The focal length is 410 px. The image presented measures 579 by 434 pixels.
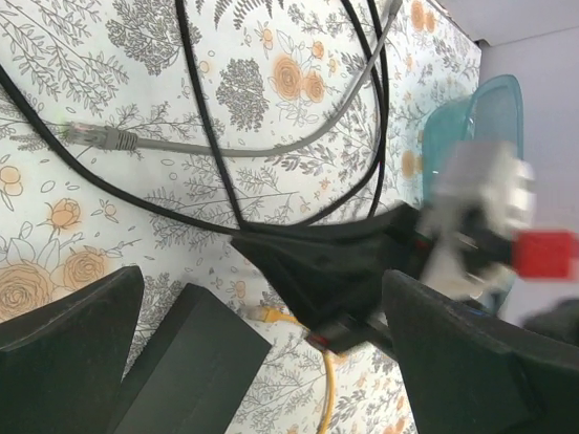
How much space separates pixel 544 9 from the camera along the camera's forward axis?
66.7cm

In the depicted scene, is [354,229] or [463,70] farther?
[463,70]

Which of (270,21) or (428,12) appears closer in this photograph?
(270,21)

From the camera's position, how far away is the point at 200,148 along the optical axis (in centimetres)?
32.6

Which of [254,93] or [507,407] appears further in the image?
[254,93]

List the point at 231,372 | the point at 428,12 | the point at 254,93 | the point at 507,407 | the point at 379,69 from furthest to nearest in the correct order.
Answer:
1. the point at 428,12
2. the point at 379,69
3. the point at 254,93
4. the point at 231,372
5. the point at 507,407

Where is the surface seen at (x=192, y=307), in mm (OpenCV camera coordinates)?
(-73, 68, 302)

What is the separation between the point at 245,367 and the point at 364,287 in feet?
0.57

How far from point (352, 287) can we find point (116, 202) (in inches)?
6.63

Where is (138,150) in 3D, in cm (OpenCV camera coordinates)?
(-10.7, -4.7, 28.6)

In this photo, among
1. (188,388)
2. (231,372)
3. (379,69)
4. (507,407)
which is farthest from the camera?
(379,69)

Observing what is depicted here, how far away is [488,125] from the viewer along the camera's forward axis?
0.75 meters

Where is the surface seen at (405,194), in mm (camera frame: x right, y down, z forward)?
(162, -31, 589)

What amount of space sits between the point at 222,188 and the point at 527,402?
0.30 metres

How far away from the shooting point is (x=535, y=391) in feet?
0.22

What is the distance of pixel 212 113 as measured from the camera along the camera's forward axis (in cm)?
33.3

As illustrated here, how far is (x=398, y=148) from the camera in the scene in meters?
0.56

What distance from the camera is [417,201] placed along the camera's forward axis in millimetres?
619

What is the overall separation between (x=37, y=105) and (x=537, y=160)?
2.571 feet

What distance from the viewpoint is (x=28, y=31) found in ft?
0.76

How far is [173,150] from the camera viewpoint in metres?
0.31

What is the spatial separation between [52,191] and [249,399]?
0.857ft

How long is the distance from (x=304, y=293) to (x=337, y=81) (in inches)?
10.78
